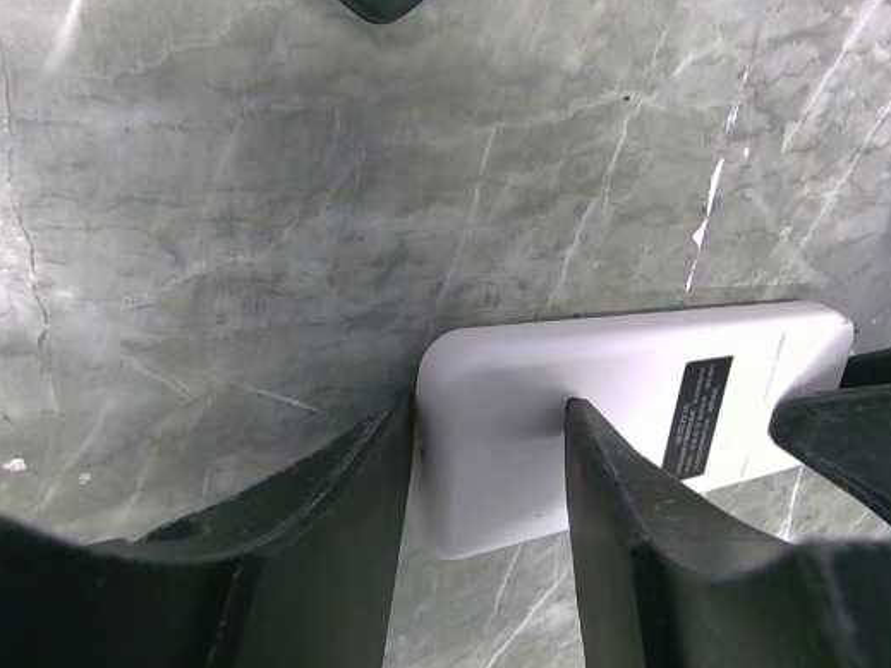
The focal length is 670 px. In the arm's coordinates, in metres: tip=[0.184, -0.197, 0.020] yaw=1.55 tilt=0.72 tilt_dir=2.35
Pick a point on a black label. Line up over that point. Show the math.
Black label: at (708, 376)
Going straight down, the gripper lands at: (489, 410)
Offset right in the picture ≈ 0.059 m
Offset up in the picture ≈ -0.003 m
Picture right, in the arm's axes = (cos(yaw), sin(yaw)) = (cos(1.55), sin(1.55)) = (0.021, 1.000)
Picture up, in the arm's axes = (-sin(yaw), cos(yaw)) = (-1.000, 0.021)
Move = offset right · picture right + offset up · picture up = 0.059 · (0.021, 1.000) + (-0.003) · (-1.000, 0.021) = (0.004, 0.059) m
Target = tip + move = (0.184, -0.197) + (0.004, 0.059) = (0.188, -0.138) m
Distance to move = √(0.004² + 0.059²) = 0.059 m
Lined up before the move (within 0.02 m)? 0.059 ≥ 0.02, so no
